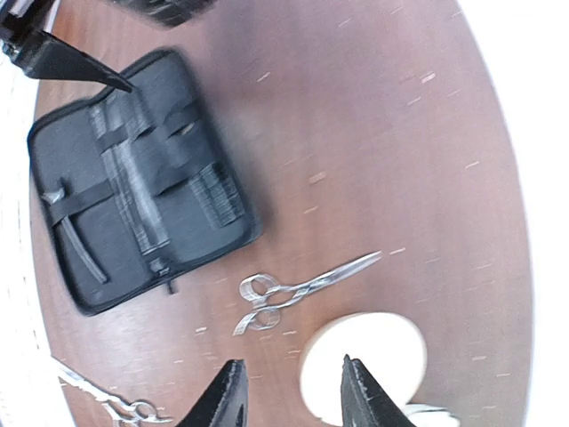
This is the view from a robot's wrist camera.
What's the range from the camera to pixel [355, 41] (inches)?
roughly 14.0in
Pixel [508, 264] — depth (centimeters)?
roughly 37.1cm
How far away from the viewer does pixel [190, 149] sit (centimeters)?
roughly 26.6cm
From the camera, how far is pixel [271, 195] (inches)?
roughly 12.2in
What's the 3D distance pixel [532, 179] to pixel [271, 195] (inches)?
roughly 17.8in
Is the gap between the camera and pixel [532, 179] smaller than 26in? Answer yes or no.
yes
